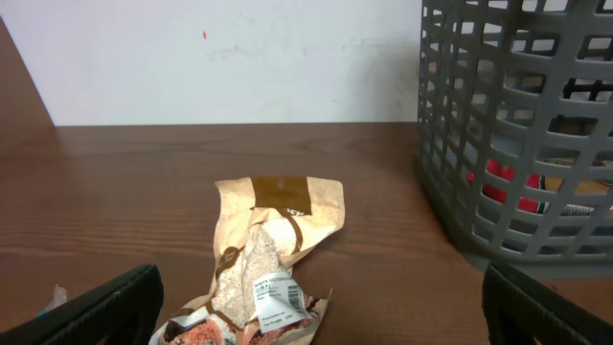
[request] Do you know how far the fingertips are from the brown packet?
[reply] Roughly 23.8 cm.
